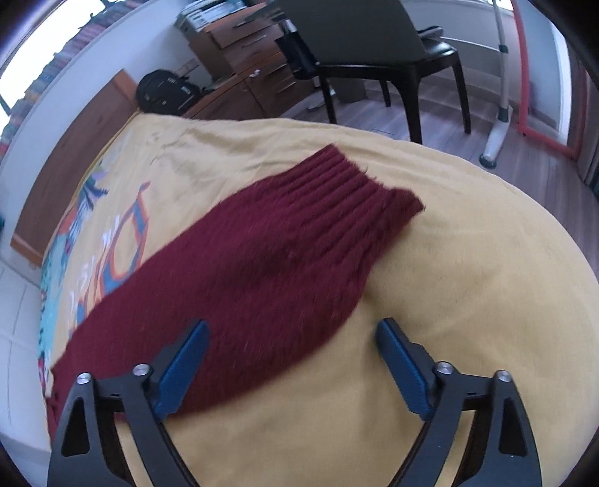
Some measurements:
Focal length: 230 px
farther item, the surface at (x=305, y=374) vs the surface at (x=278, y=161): surface at (x=278, y=161)
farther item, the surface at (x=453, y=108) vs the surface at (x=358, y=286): surface at (x=453, y=108)
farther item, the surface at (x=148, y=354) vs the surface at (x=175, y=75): surface at (x=175, y=75)
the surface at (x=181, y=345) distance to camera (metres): 0.082
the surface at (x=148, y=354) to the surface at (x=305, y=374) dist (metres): 0.130
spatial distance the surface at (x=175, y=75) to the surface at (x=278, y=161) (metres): 1.430
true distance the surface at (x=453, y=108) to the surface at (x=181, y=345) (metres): 1.426
